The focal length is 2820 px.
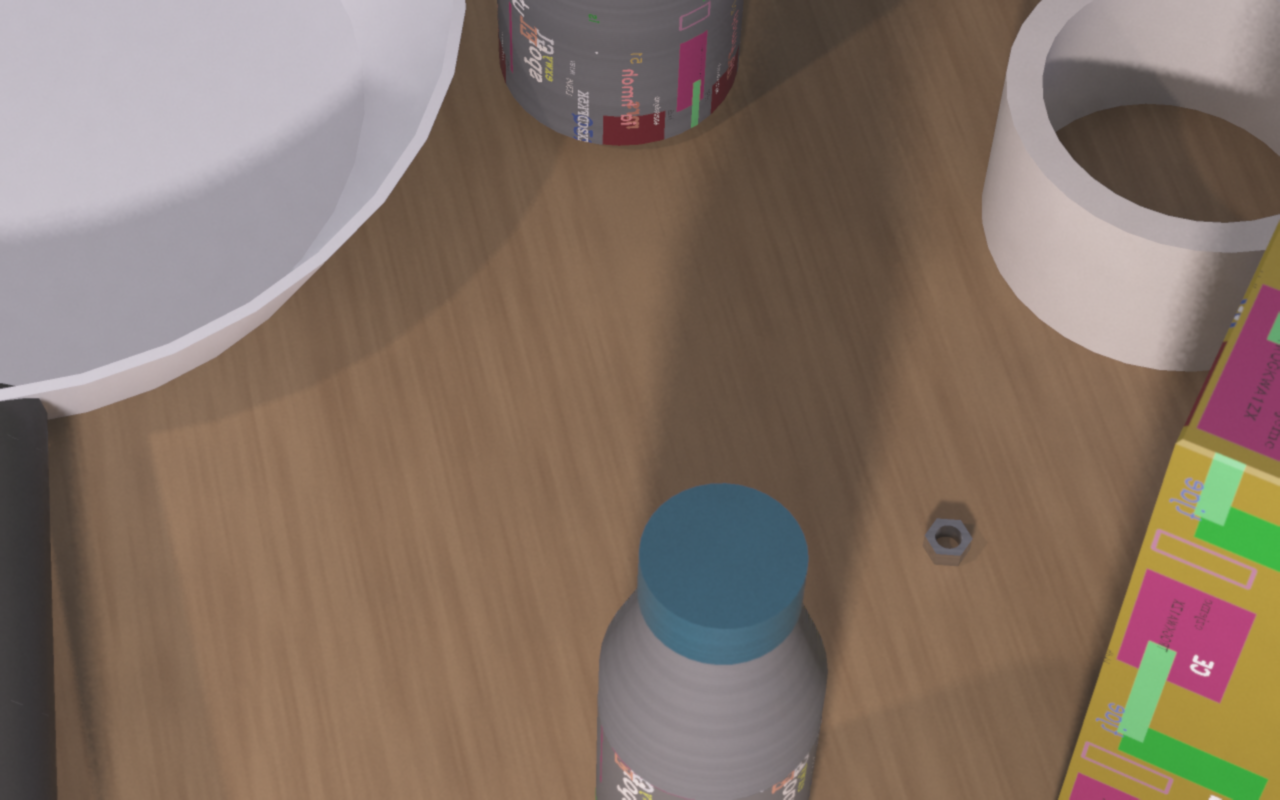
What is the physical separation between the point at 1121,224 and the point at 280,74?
22.2cm

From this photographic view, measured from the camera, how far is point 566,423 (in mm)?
672

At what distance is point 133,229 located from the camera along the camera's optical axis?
27.42 inches

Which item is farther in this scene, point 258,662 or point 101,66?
point 101,66

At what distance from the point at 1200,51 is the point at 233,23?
0.818 ft

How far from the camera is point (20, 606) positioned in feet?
1.900

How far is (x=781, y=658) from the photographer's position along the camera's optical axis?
20.01 inches

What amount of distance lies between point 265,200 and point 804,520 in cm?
15.9

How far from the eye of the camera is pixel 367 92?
0.721 m

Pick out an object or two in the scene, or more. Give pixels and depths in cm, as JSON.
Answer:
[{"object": "bottle", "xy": [713, 657], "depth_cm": 49.7}]

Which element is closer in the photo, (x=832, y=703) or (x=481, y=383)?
(x=832, y=703)

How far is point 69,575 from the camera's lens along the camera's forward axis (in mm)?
646

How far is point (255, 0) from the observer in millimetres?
739

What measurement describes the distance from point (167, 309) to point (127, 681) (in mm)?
100

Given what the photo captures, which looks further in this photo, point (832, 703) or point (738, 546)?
point (832, 703)

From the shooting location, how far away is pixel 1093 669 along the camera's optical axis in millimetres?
638

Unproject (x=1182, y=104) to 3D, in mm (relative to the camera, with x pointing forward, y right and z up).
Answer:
(731, 141, 77)

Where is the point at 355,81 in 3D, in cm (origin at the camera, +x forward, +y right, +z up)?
(72.5, -7.3, 8.2)
